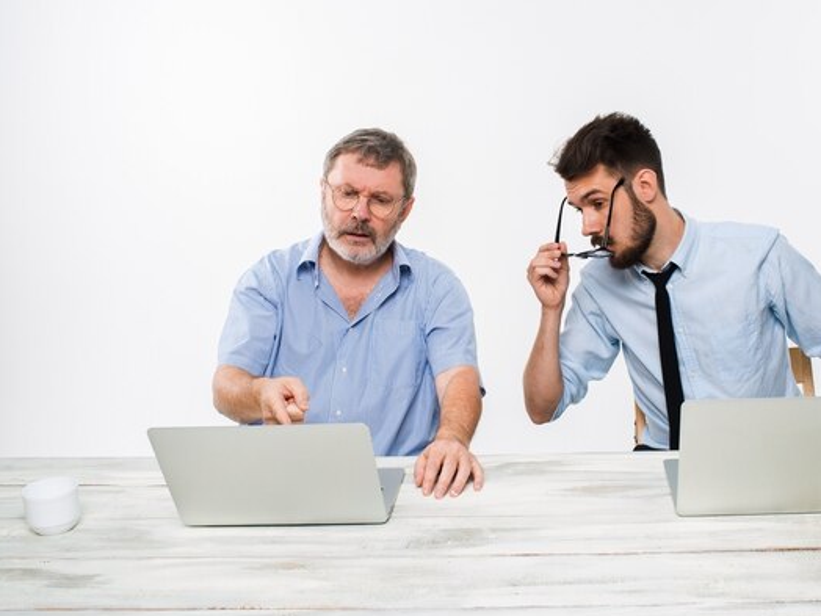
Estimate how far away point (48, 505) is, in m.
1.201
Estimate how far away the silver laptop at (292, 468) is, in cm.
114.5
